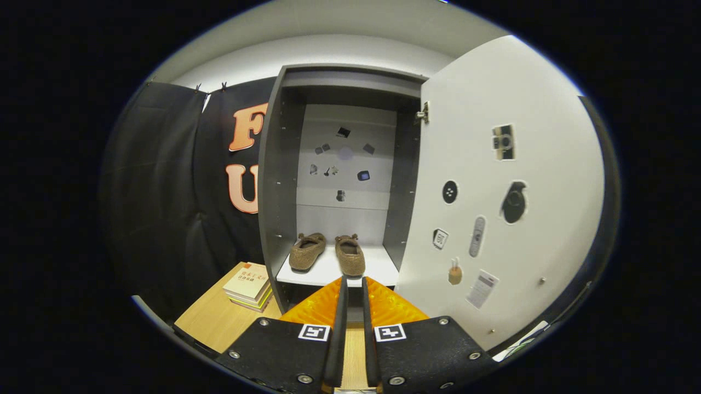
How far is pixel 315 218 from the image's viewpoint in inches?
26.03

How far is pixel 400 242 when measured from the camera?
51.1 centimetres

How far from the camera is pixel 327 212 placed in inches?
26.02

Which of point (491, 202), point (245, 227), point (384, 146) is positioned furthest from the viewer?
point (245, 227)

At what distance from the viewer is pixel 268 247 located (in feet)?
1.216

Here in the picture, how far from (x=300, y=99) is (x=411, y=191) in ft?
1.526

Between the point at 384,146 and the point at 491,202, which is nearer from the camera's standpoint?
the point at 491,202

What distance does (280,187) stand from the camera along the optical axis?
451 millimetres

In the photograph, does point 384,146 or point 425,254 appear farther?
point 384,146

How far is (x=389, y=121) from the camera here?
2.025 feet

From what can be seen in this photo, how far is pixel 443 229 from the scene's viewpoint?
0.264 metres

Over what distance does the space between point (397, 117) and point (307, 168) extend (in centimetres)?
40.3

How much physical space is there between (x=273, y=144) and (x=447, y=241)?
40.2 cm

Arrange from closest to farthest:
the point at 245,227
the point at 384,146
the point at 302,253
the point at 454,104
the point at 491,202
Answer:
1. the point at 491,202
2. the point at 454,104
3. the point at 302,253
4. the point at 384,146
5. the point at 245,227

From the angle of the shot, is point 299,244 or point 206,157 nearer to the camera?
point 299,244

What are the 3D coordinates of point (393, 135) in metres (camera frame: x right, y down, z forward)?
(0.147, -0.303, 0.632)

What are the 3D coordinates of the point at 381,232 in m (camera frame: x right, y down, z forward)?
(0.104, 0.131, 0.698)

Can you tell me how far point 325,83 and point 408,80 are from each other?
0.615 feet

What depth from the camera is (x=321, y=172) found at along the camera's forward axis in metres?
0.639

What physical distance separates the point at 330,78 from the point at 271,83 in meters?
0.654

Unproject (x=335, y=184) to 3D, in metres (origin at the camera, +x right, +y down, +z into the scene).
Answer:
(-0.072, -0.082, 0.650)

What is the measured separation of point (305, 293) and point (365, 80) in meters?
0.765

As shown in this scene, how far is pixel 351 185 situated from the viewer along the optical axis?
2.151ft
